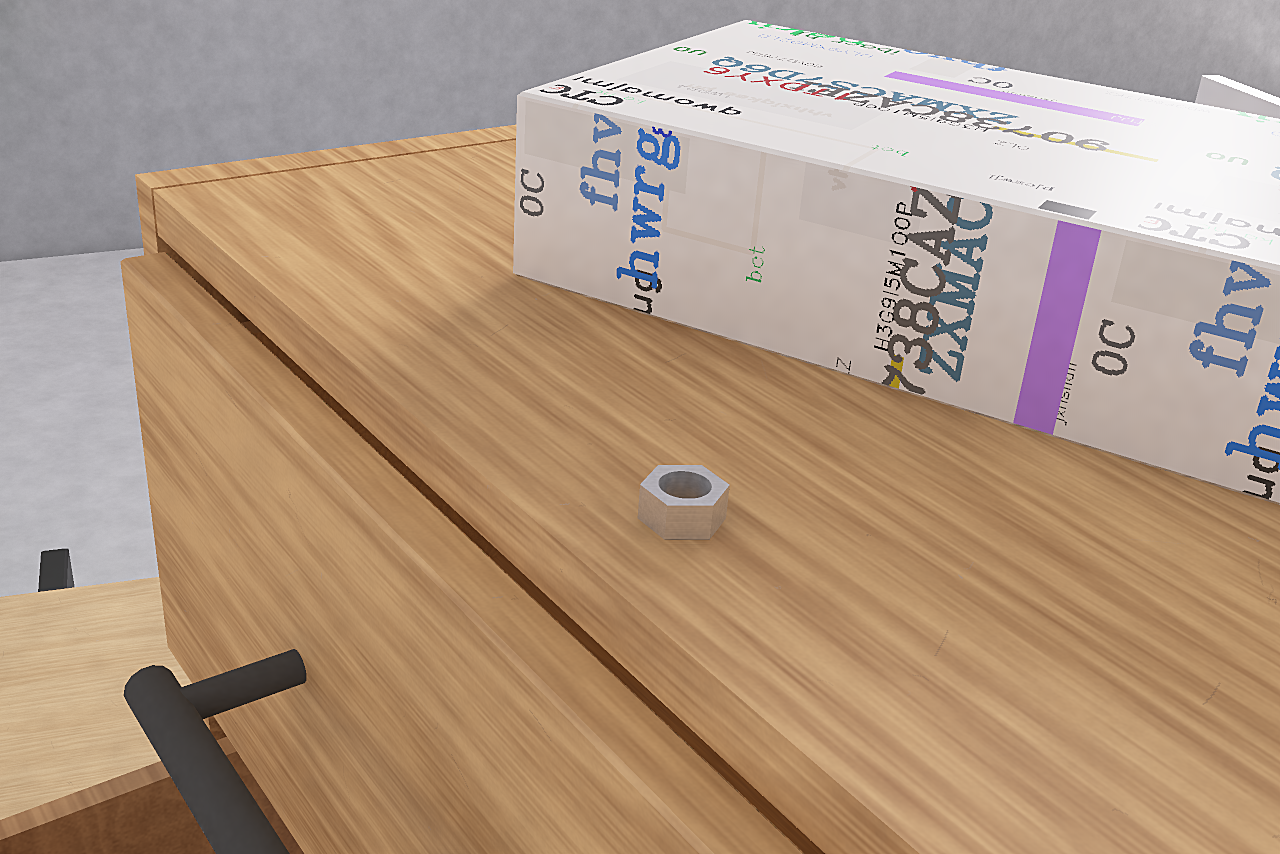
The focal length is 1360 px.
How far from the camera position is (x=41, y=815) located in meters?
0.394

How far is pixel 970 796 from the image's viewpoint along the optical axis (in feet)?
0.564

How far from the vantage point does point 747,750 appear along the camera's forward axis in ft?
0.615

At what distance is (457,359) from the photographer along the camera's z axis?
273mm

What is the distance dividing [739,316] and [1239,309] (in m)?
0.097

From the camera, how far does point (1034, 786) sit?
0.571ft

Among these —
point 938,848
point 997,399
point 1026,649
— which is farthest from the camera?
point 997,399

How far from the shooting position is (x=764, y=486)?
9.31 inches

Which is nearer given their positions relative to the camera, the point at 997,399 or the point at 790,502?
the point at 790,502

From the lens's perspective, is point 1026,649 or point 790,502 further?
point 790,502

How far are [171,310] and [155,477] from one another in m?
0.066

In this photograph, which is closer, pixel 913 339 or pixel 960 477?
pixel 960 477

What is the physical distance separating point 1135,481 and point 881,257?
0.063 metres

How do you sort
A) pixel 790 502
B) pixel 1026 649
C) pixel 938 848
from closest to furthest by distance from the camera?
pixel 938 848, pixel 1026 649, pixel 790 502

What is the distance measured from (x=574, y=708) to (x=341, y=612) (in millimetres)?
85

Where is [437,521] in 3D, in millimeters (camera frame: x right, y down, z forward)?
(-37, 17, 246)

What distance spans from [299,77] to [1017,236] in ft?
12.042

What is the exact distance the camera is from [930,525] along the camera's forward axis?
229 mm

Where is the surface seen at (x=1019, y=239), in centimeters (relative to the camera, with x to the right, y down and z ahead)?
(6.9, -3.4, 24.8)

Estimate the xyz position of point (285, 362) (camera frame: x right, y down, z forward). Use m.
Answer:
(-0.098, -0.018, 0.375)

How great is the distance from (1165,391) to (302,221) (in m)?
0.205

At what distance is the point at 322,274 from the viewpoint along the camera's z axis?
0.307m

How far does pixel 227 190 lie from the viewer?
35.2 cm
